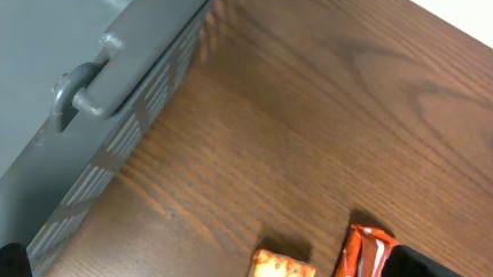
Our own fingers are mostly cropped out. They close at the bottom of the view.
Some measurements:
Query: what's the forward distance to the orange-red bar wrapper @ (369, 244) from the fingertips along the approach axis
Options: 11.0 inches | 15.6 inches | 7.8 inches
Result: 7.8 inches
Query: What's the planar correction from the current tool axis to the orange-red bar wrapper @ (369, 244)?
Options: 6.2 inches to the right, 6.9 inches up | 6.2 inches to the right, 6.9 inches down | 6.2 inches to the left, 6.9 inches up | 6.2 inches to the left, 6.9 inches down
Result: 6.2 inches to the right, 6.9 inches down
